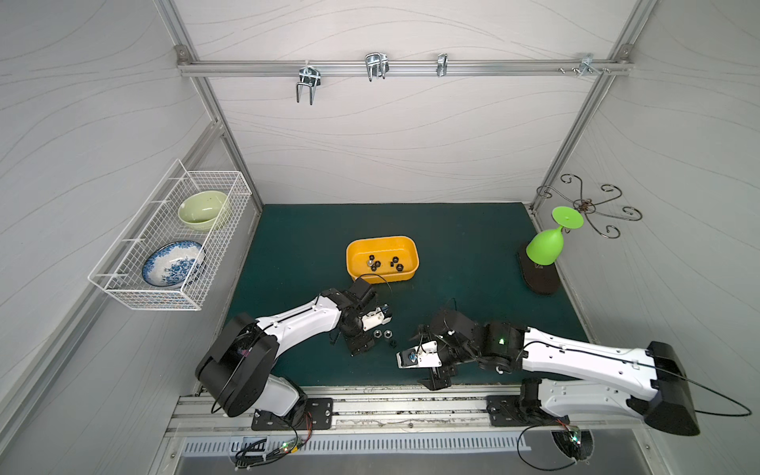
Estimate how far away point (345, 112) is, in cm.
93.3
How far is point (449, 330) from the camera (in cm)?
54.5
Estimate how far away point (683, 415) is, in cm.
39.6
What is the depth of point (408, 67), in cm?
79.5
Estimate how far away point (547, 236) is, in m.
0.799
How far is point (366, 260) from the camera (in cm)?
105.3
